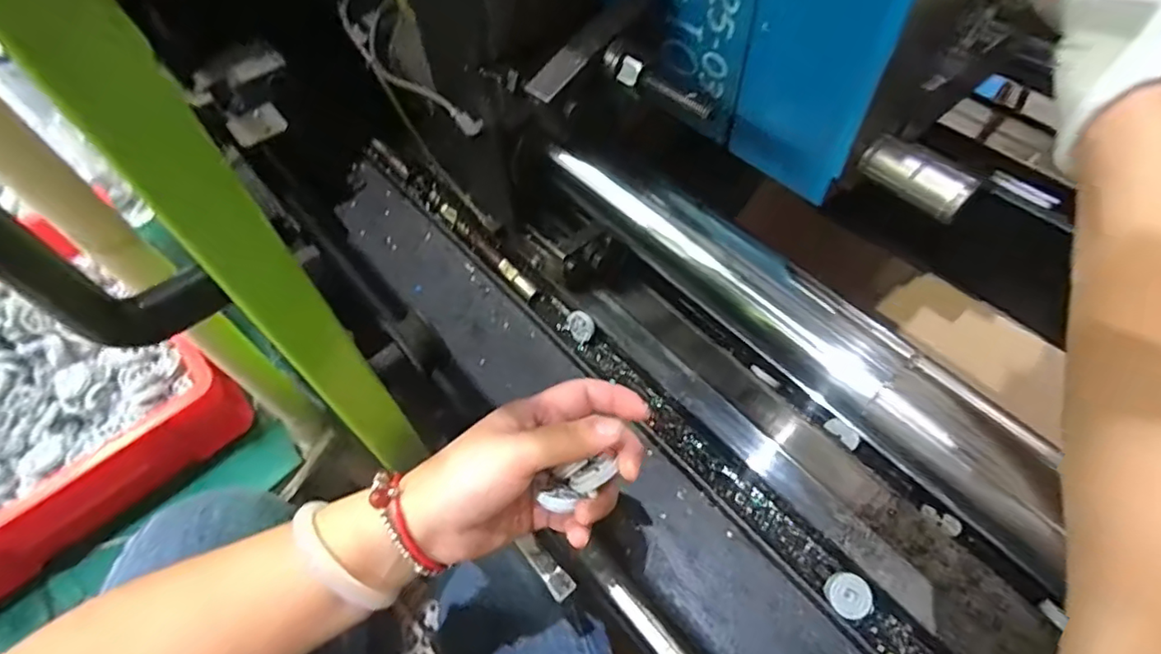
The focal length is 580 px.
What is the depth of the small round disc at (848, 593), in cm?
41.1
